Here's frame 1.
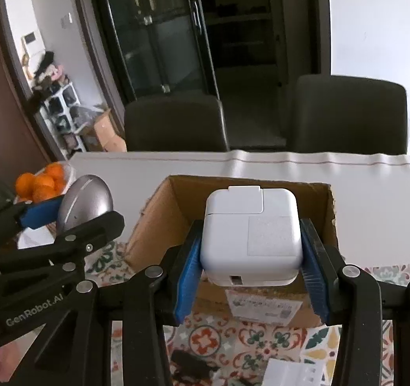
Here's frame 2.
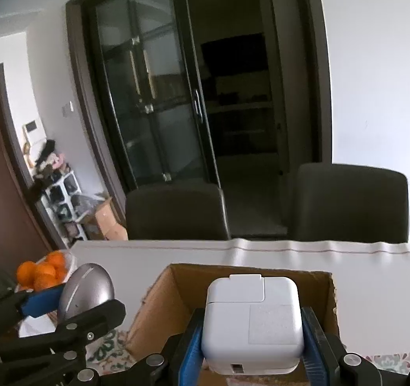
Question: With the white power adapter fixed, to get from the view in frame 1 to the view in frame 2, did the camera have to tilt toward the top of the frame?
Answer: yes

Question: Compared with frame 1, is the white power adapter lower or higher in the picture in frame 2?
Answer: lower

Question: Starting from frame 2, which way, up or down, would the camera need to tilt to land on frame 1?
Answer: down

